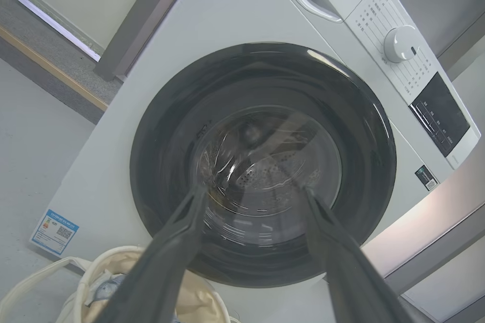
open gripper how much for the white dial at (402, 40)? Reply in plain English.
Approximately 6.1 cm.
Tell me how far into the scene the white dial at (402, 40) sits, measured from the camera. Reply in plain English.
Roughly 36.9 cm from the viewpoint.
